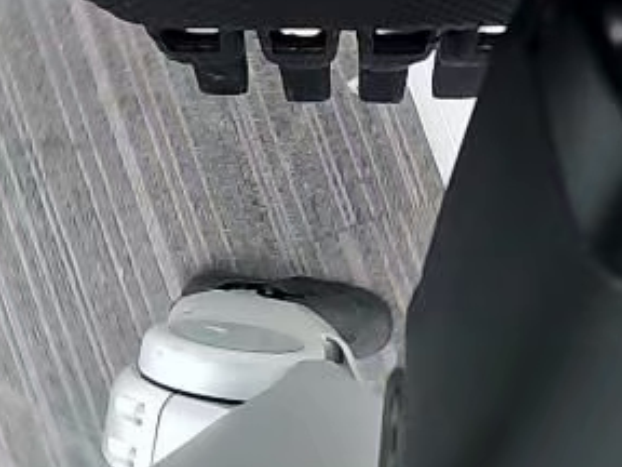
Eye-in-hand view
<question>Between point 450,334 and point 180,135, which is further from where the shot was taken?
a) point 180,135
b) point 450,334</question>
<answer>a</answer>
<question>Under 30 centimeters from the camera, point 355,115?
a) Yes
b) No</question>
<answer>b</answer>
<question>What's the z-distance of point 46,176 from the camera?
a) 62 centimeters
b) 25 centimeters
c) 39 centimeters</question>
<answer>a</answer>
<question>What distance separates point 206,113 from the camera?
a) 118 centimeters
b) 61 centimeters</question>
<answer>b</answer>
<question>Range to point 33,344?
a) 110 centimeters
b) 62 centimeters</question>
<answer>b</answer>
<question>Tell me the distance between the camera and point 16,401.
a) 29 centimeters
b) 62 centimeters
c) 14 centimeters</question>
<answer>b</answer>
